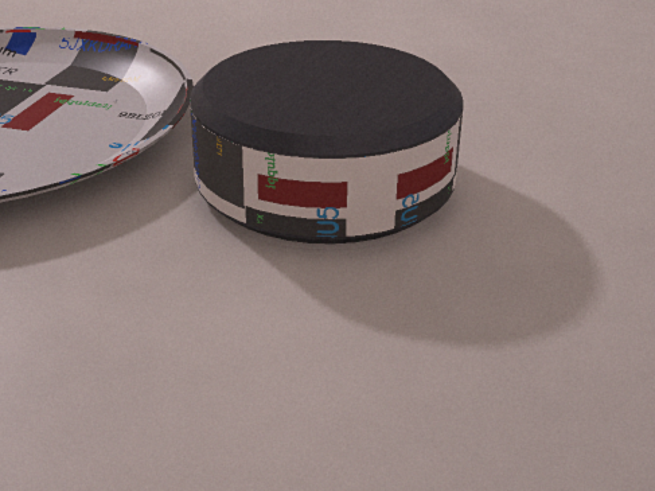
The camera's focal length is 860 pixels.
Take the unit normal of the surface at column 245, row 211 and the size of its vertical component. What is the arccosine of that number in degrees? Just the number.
90
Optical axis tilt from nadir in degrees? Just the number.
57
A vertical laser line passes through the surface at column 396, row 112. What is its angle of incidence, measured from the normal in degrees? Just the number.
0
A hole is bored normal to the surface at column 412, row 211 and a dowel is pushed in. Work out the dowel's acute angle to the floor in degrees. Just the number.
0
